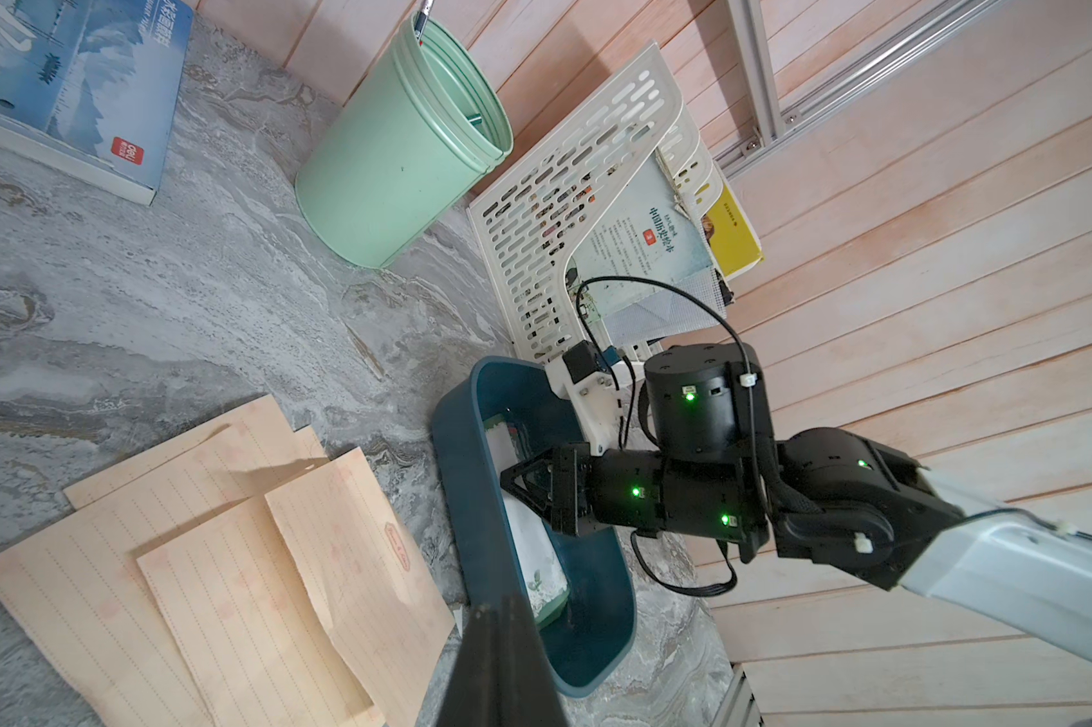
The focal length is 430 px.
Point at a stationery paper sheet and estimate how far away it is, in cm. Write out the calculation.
Location: (375, 595)
Edge pixels: (312, 472), (424, 694)
Apparent span = √((424 − 312)² + (694 − 472)²) = 249 px
Physical span ≈ 14.3 cm
Distance = focal length × physical span ÷ apparent span = 430 × 14.3 ÷ 249 = 24.7 cm
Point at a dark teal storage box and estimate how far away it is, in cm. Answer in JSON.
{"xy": [589, 638], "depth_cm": 36.7}
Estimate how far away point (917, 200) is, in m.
0.613
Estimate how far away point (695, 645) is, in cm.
59.2
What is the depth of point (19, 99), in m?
0.222
